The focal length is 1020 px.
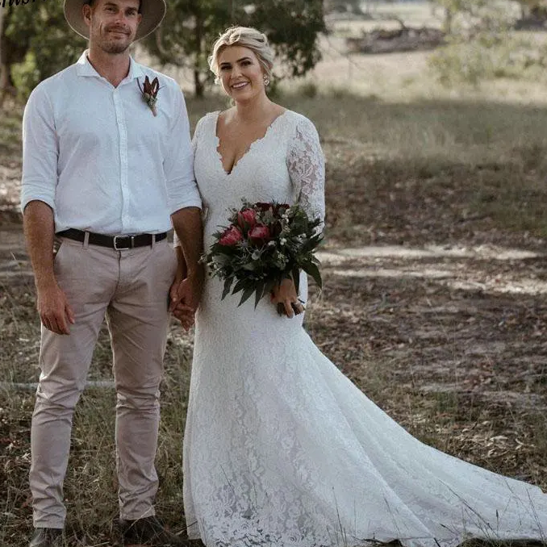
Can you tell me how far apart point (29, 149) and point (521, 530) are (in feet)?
8.79

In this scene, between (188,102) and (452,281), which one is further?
(188,102)

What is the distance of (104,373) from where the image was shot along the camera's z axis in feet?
22.3

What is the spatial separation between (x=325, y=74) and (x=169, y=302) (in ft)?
115

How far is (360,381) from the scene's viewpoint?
6793 mm

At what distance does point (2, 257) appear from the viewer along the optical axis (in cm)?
1031

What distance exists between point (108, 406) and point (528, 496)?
2455 mm

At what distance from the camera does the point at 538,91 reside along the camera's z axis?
2688 centimetres

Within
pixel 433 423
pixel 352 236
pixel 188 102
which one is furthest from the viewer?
pixel 188 102

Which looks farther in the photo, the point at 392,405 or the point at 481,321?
the point at 481,321

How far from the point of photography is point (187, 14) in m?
18.9

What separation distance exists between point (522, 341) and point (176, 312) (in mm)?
4006

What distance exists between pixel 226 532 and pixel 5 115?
778 inches

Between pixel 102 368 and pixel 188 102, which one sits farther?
pixel 188 102

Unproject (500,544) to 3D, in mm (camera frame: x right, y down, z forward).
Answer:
(984, 1176, 4431)

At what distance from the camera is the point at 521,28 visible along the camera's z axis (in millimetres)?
62223

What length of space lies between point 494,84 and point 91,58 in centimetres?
2754

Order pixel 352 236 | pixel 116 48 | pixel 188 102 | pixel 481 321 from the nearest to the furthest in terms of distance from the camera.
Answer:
pixel 116 48, pixel 481 321, pixel 352 236, pixel 188 102

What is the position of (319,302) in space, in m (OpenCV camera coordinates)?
(0.41, 0.25, 9.09)

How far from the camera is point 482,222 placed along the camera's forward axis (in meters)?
12.3

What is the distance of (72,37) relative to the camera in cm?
2067

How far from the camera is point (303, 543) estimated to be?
439cm

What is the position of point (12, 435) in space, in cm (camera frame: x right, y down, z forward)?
(-146, 91, 573)
